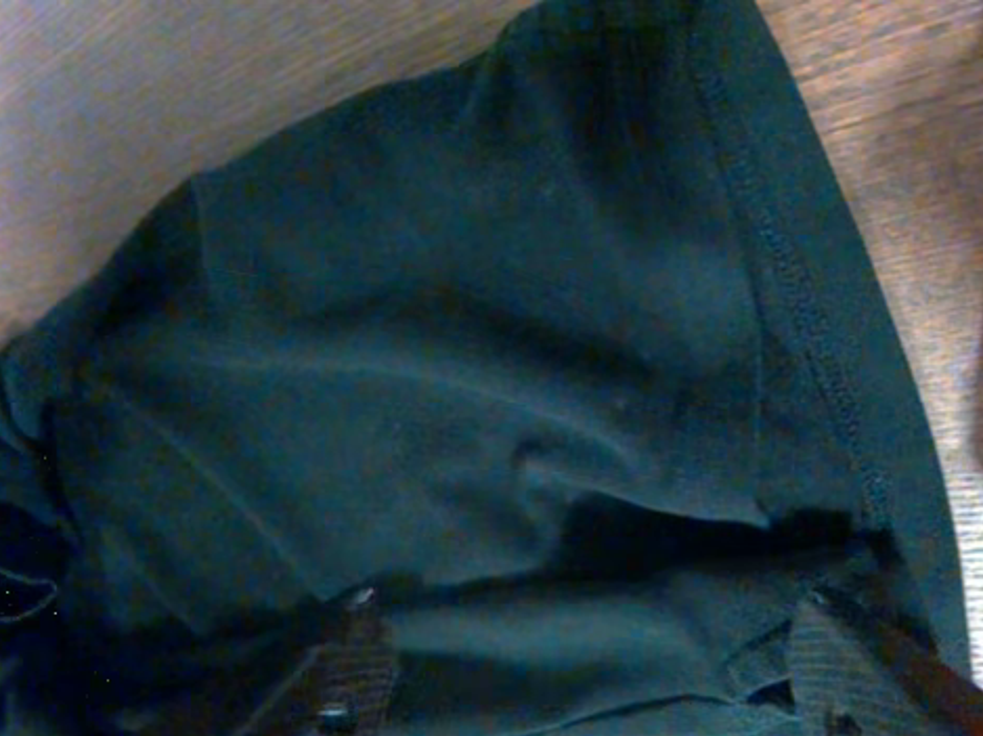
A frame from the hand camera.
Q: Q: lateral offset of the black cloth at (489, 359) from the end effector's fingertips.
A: Roughly 0.028 m left.
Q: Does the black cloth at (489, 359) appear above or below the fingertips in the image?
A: The black cloth at (489, 359) appears above the fingertips in the image.
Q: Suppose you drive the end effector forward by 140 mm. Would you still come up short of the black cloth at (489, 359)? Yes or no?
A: No
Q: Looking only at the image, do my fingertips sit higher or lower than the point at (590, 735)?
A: The fingertips are higher in the image.
